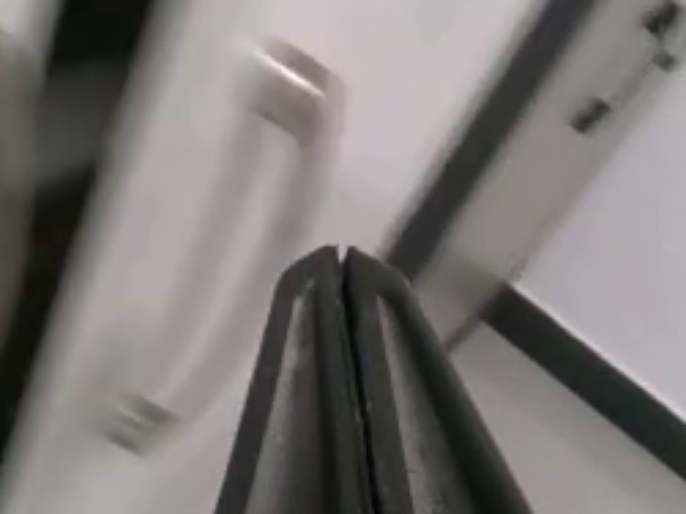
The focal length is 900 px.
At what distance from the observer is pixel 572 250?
42.79 inches

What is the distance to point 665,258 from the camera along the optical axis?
109.2 cm

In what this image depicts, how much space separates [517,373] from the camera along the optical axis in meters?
1.194

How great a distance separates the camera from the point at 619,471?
1.158 m

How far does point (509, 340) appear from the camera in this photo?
1.192m

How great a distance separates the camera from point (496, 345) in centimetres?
117.6

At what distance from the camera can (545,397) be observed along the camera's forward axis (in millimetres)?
1195

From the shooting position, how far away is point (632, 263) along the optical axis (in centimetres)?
111.1

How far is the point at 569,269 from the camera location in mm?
1109

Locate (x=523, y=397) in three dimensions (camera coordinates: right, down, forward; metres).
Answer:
(0.233, 0.184, 1.174)

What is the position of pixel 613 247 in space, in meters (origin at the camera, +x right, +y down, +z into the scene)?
(0.320, -0.010, 1.095)
